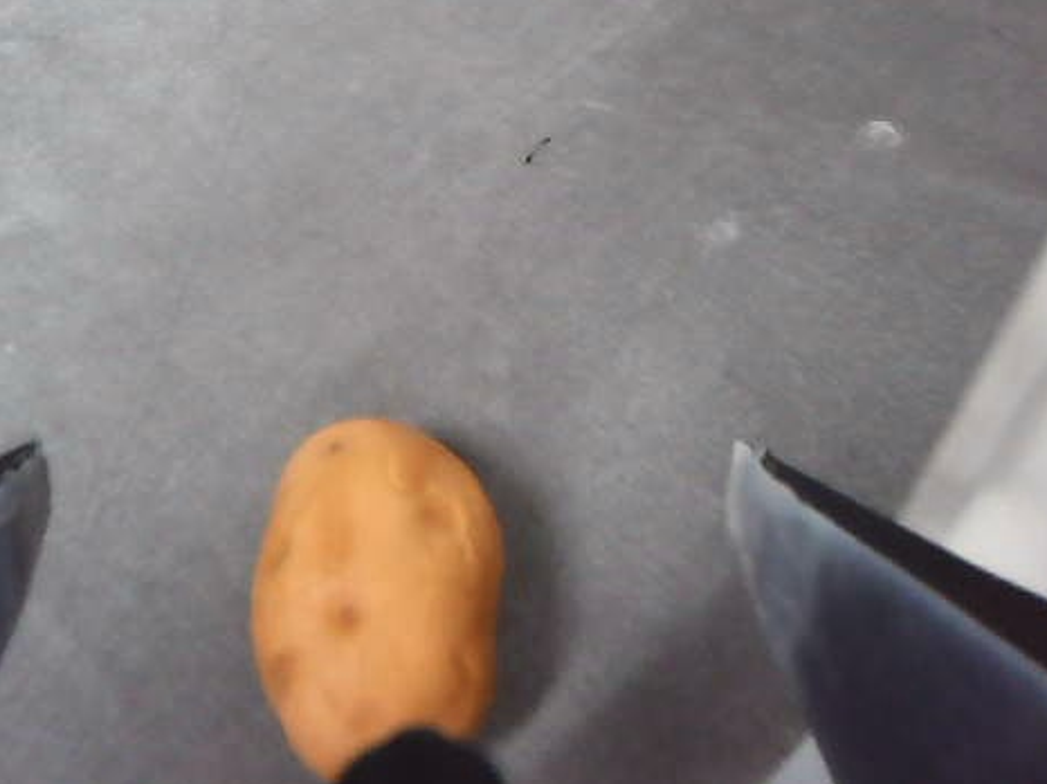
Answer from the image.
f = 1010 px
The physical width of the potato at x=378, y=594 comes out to 6 cm.
